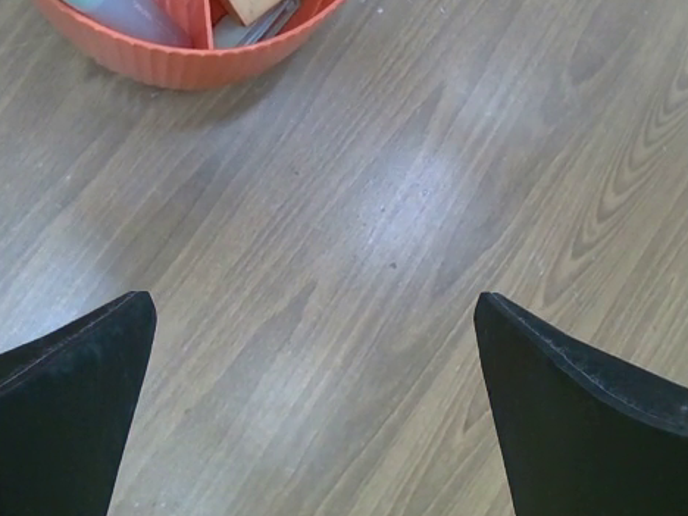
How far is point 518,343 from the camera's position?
118 millimetres

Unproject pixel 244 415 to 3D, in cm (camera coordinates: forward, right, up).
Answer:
(30.7, -5.3, -8.3)

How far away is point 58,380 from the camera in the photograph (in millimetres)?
100

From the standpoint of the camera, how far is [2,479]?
0.275ft

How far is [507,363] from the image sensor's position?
12.6 centimetres

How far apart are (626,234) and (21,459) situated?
0.37 meters

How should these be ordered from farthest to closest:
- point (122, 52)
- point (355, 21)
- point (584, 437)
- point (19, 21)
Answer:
point (355, 21) > point (19, 21) > point (122, 52) > point (584, 437)

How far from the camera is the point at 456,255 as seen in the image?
338 millimetres

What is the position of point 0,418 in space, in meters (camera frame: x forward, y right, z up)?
(0.083, -0.050, -0.023)

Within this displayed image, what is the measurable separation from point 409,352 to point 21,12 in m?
0.26

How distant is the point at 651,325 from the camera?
15.28 inches

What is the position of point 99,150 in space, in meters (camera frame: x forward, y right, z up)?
(0.274, -0.118, 0.052)

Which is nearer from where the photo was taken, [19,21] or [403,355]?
[19,21]

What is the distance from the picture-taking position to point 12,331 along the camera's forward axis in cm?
26.9

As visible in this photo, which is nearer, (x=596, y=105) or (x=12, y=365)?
(x=12, y=365)

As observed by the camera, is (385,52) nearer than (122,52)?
No

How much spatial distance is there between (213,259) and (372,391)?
116 millimetres

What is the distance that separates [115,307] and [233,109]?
185mm

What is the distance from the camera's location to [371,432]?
331 millimetres

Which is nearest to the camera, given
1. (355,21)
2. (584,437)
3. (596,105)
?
(584,437)

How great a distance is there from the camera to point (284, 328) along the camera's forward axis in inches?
12.20

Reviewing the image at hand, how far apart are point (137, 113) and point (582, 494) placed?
0.26 m

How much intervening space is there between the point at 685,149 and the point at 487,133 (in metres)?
0.15
